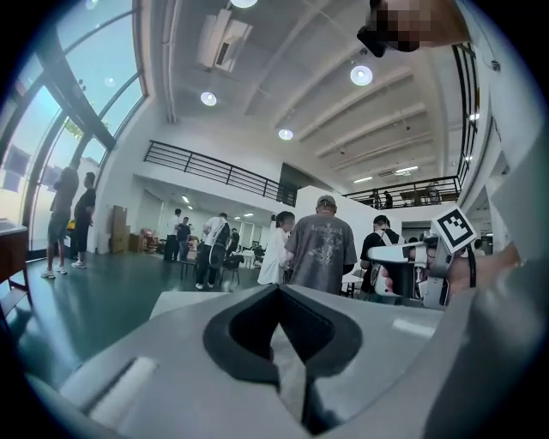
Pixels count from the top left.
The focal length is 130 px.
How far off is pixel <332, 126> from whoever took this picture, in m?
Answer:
Roughly 4.576 metres.
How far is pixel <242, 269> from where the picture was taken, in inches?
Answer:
It's roughly 171.7 inches from the lens.
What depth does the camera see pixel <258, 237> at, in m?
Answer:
About 7.905 metres from the camera.
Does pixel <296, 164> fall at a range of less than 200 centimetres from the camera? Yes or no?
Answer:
No
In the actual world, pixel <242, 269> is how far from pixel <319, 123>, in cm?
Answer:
643.3 centimetres
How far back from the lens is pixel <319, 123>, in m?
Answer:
4.424 metres or so.
